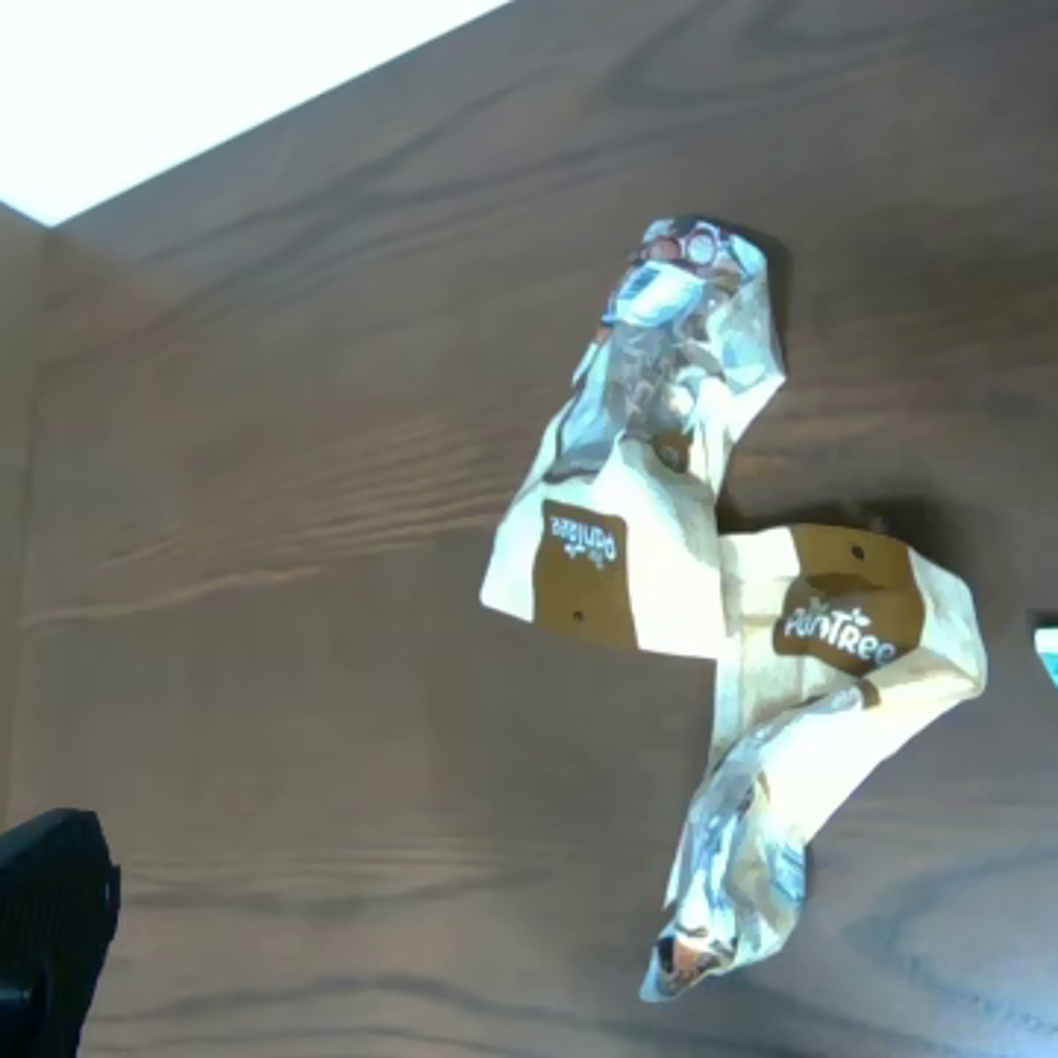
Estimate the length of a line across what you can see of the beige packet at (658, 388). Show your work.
Physical span: about 21.9 cm
Opposite edges: (596, 638), (700, 221)
Span in pixels = sqrt((700 - 596)^2 + (638 - 221)^2) = 430 px
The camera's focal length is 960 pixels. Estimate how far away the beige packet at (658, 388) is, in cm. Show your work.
Distance from the camera = focal length * physical span / span in pixels = 960 * 21.9 / 430 = 48.9 cm
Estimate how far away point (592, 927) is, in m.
0.461
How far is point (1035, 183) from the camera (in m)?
0.438
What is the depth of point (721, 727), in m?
0.448
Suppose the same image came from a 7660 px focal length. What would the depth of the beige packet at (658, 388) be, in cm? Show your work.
Distance from the camera = focal length * physical span / span in pixels = 7660 * 21.9 / 430 = 390.1 cm
